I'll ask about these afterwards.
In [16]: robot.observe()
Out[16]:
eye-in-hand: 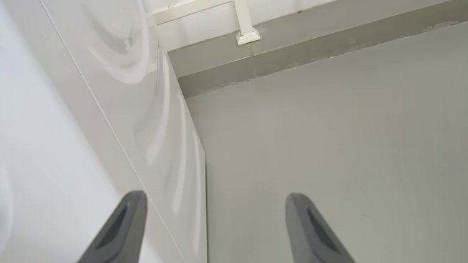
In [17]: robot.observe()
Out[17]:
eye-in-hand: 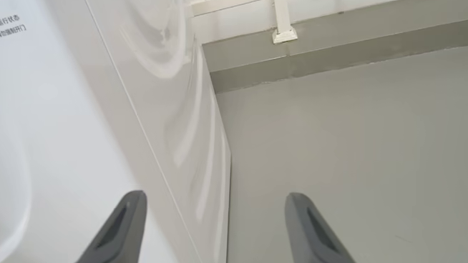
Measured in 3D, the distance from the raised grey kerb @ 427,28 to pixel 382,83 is 0.189 m.
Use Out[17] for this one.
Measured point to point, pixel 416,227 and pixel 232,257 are 0.283 m apart.
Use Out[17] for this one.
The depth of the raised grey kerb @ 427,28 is 0.916 m.
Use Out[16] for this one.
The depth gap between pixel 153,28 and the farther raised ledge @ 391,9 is 0.398 m.
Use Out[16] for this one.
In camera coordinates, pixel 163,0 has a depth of 1.005 m.
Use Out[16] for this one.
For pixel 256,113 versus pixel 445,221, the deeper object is pixel 256,113.
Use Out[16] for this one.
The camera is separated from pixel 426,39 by 0.961 m.
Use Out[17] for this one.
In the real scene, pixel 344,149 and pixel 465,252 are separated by 0.277 m, point to point.
